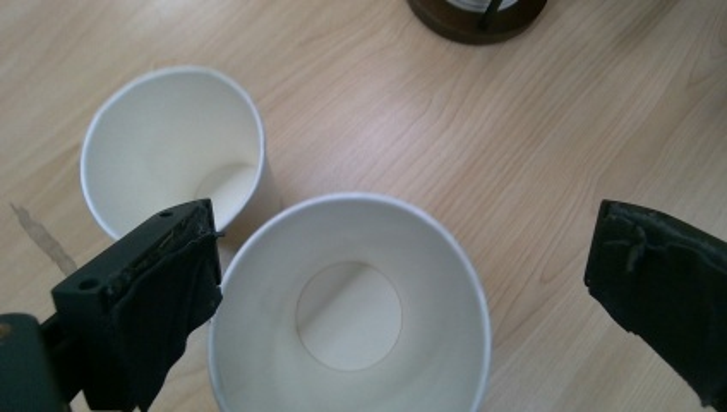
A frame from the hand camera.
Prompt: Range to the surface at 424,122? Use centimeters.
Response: 24.9 centimeters

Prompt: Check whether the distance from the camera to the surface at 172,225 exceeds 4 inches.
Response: No

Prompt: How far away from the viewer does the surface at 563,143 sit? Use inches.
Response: 9.8 inches

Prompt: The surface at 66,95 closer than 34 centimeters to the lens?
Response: Yes

